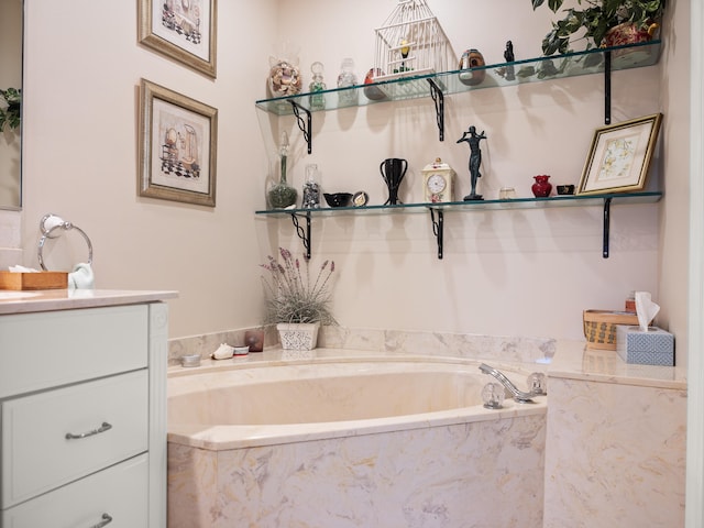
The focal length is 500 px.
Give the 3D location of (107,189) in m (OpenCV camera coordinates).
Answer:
(-0.88, -0.27, 1.81)

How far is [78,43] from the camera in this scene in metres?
1.71

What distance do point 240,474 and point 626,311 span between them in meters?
1.53

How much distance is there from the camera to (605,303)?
6.92 feet

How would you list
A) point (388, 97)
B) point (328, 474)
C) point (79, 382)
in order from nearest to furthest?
point (79, 382) < point (328, 474) < point (388, 97)

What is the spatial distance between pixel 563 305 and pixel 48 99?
2.10m

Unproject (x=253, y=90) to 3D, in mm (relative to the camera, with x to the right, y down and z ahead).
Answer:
(-507, -892, 2584)

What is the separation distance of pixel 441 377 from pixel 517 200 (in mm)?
825

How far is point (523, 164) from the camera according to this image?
7.36 feet

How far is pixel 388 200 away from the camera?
7.95 ft

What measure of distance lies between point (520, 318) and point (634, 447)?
92 cm

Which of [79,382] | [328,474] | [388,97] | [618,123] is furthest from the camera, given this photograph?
[388,97]

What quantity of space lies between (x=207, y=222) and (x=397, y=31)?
4.36ft

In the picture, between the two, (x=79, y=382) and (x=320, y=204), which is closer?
(x=79, y=382)

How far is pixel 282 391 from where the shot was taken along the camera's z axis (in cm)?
208

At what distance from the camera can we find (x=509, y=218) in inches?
89.4

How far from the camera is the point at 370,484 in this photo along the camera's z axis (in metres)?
1.42

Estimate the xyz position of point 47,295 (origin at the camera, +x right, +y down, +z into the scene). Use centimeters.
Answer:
(-74, 8, 121)

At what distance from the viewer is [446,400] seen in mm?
2160

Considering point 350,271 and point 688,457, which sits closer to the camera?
point 688,457

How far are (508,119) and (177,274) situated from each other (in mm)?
1619

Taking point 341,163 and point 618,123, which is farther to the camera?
point 341,163

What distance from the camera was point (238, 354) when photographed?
2.33 m
